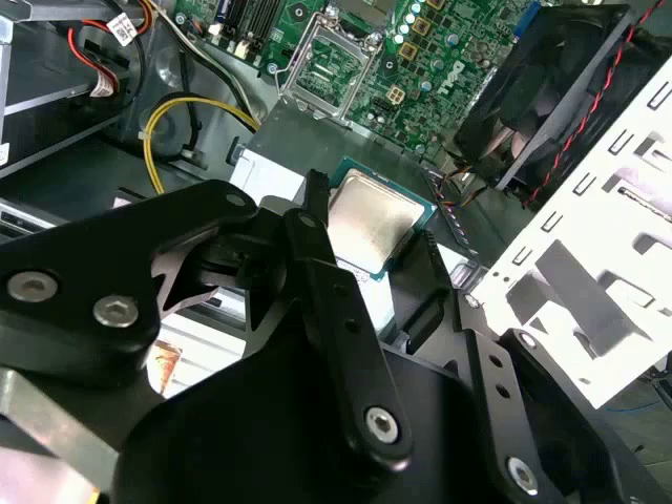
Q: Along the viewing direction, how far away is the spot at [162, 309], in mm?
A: Its depth is about 93 mm.
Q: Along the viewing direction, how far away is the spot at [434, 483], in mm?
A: Its depth is about 65 mm.
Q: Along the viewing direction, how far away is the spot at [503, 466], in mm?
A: Its depth is about 67 mm.
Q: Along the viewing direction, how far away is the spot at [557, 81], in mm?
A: Its depth is about 209 mm.
